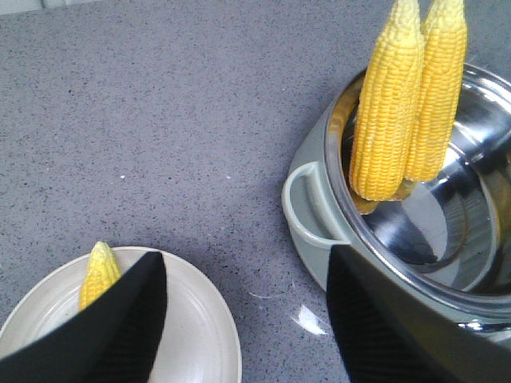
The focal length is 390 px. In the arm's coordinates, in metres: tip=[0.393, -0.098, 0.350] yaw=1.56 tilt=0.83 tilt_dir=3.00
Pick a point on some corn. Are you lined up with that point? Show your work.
Corn: pixel (389, 95)
Spot straight below the gripper: (197, 333)
Error right in the picture ≈ 0.133 m
Error up in the picture ≈ 0.166 m
Picture right, in the arm's axes = (cos(yaw), sin(yaw)) = (cos(1.56), sin(1.56)) = (0.011, 1.000)
Picture up, in the arm's axes = (-sin(yaw), cos(yaw)) = (-1.000, 0.011)
Move = error right × picture right + error up × picture up = 0.133 × (0.011, 1.000) + 0.166 × (-1.000, 0.011) = (-0.165, 0.135) m
Target = tip + move = (0.393, -0.098) + (-0.165, 0.135) = (0.228, 0.037) m
Distance to move = √((-0.165)² + 0.135²) = 0.213 m
Lined up (within 0.02 m)? 0.213 ≥ 0.02, so no
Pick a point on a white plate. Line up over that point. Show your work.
White plate: pixel (200, 350)
Spot straight below the gripper: (197, 333)
Error right in the picture ≈ 0.003 m
Error up in the picture ≈ -0.014 m
Picture right, in the arm's axes = (cos(yaw), sin(yaw)) = (cos(1.56), sin(1.56)) = (0.011, 1.000)
Picture up, in the arm's axes = (-sin(yaw), cos(yaw)) = (-1.000, 0.011)
Move = error right × picture right + error up × picture up = 0.003 × (0.011, 1.000) + (-0.014) × (-1.000, 0.011) = (0.014, 0.003) m
Target = tip + move = (0.393, -0.098) + (0.014, 0.003) = (0.407, -0.095) m
Distance to move = √(0.014² + 0.003²) = 0.014 m
Lined up already (within 0.02 m)? 0.014 < 0.02, so yes
